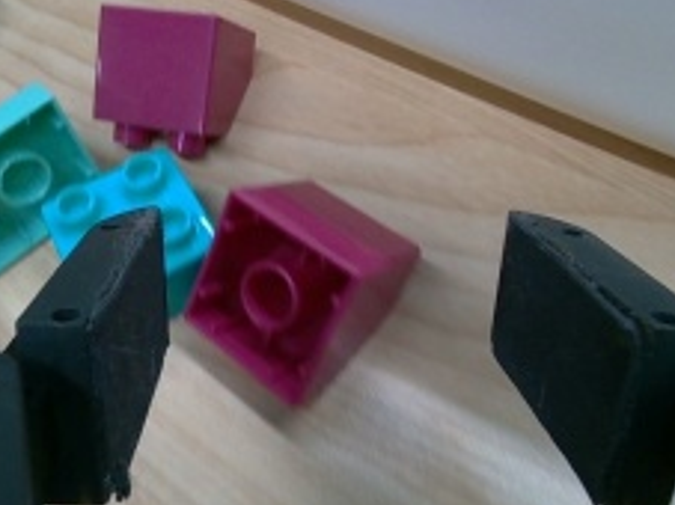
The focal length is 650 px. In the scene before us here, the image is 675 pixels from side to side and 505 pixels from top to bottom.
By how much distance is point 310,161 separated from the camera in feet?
0.545

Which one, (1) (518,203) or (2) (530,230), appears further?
(1) (518,203)

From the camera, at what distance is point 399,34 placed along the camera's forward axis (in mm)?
167

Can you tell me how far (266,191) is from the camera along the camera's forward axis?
11.7 cm

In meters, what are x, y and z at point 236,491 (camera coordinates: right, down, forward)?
(-0.020, 0.047, 0.125)

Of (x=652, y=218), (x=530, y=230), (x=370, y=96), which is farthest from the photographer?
(x=370, y=96)

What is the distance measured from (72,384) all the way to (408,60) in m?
0.141

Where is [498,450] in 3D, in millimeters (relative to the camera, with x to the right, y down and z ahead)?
(31, 38, 128)

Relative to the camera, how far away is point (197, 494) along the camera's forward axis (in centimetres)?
12.5

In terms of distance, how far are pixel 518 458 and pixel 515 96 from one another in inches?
3.70

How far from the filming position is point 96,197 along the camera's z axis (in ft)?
0.422

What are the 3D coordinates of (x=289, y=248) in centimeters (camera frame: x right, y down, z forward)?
(-0.8, -0.1, 11.1)

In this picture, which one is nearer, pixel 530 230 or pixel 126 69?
pixel 530 230

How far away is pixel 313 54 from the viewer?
186 mm

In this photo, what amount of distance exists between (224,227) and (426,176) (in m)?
0.069

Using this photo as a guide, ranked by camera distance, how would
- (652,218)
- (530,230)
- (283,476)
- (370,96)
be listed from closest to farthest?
(530,230)
(283,476)
(652,218)
(370,96)

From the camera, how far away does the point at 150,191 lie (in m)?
0.134

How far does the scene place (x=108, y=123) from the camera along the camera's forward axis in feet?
0.578

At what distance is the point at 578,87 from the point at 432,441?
0.084 metres

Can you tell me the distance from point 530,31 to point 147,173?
0.292 feet

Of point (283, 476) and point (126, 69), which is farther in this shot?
point (126, 69)

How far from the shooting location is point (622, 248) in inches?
5.91

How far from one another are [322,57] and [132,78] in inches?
2.23
